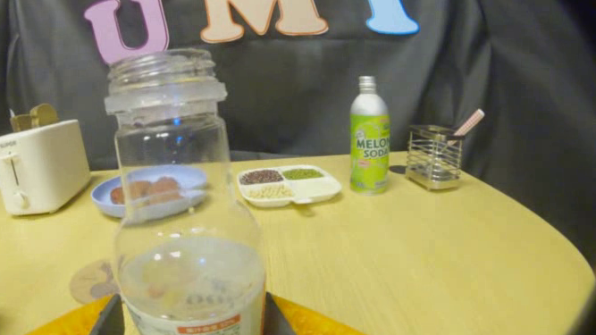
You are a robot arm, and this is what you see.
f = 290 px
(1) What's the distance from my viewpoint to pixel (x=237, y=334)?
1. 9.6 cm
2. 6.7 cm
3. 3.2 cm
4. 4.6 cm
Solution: 1
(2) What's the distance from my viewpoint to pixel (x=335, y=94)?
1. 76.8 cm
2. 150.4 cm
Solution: 1
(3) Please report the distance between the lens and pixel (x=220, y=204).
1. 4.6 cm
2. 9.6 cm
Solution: 2
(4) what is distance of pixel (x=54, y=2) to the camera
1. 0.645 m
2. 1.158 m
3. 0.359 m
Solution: 1
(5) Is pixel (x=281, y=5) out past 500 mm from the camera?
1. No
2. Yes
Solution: 2
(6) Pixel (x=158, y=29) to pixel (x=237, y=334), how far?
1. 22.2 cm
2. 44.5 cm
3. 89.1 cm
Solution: 3
